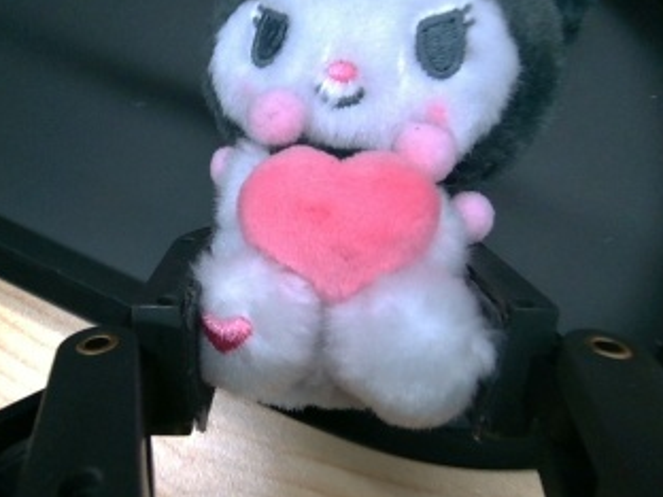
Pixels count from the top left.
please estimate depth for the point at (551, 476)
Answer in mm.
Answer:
69 millimetres
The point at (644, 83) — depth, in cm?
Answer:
13.6 centimetres
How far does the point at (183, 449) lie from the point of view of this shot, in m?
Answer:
0.123 metres
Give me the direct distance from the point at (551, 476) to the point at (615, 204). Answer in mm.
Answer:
88 millimetres
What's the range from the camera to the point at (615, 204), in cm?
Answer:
13.1 centimetres
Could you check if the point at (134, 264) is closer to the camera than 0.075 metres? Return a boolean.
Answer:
False
